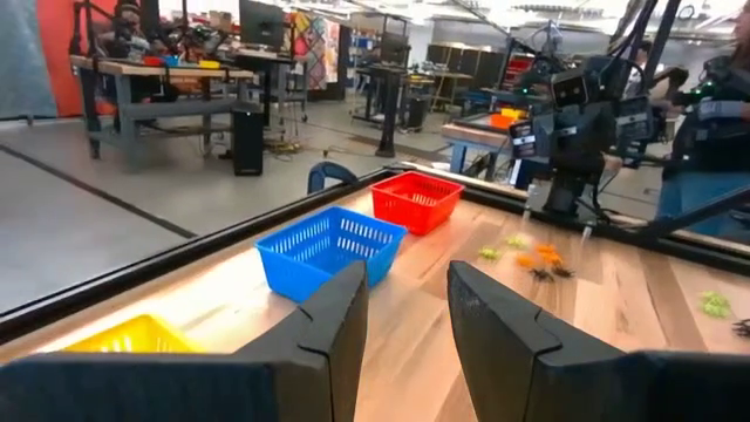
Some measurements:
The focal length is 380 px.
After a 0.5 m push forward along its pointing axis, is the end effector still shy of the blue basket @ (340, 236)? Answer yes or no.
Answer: No
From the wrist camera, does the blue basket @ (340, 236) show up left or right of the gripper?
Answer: Left
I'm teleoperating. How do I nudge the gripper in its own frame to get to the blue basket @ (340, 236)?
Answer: Left: 0.061 m / down: 0.146 m / forward: 0.372 m
